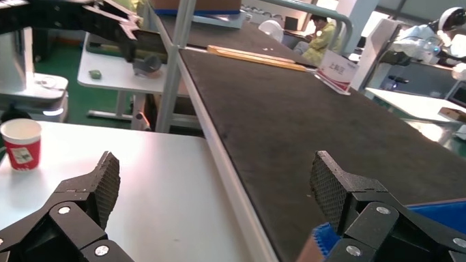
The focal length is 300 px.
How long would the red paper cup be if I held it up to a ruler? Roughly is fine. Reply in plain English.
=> close to 117 mm
